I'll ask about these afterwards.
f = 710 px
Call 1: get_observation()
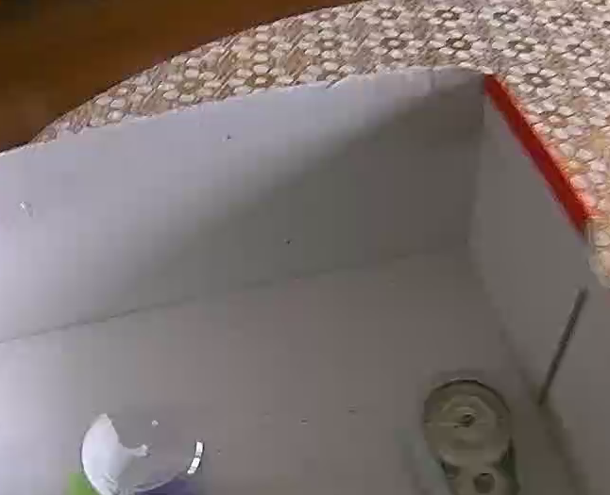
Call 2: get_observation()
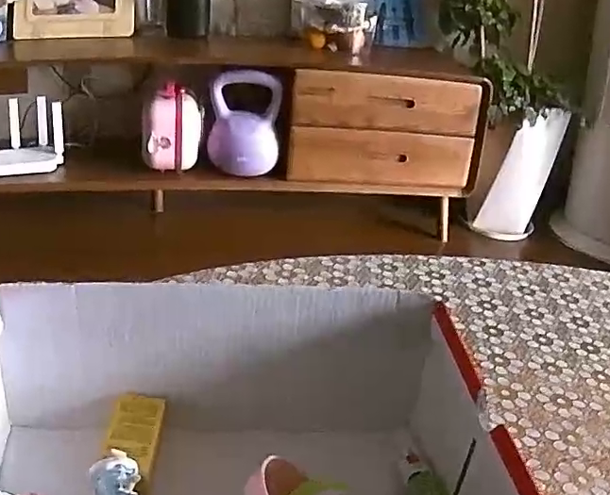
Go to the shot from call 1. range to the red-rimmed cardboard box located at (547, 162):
25.3 centimeters
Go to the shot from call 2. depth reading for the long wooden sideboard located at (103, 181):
172.0 centimeters
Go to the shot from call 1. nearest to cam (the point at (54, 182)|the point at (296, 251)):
the point at (54, 182)
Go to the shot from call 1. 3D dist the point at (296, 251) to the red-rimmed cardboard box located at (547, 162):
13.1 centimeters
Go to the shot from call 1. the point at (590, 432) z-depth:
25.2 centimeters
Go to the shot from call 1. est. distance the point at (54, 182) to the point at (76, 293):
6.6 centimeters
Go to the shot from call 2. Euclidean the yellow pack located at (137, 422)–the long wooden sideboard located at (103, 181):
140.1 centimeters
